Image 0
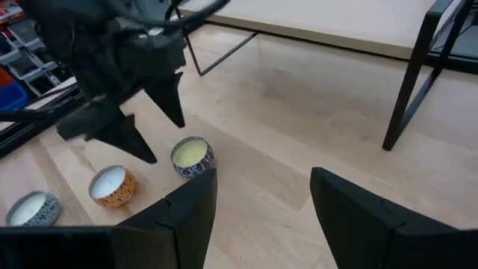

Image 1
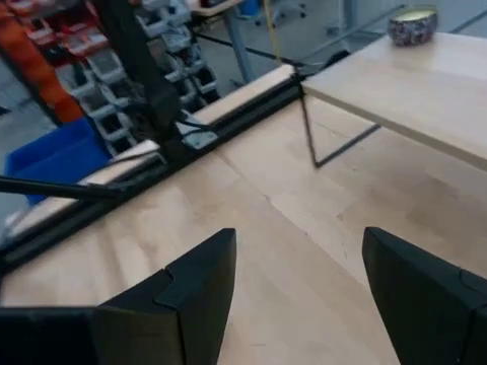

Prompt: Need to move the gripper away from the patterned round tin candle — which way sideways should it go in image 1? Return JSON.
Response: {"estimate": "left"}

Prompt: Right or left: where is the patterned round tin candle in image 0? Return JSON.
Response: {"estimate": "left"}

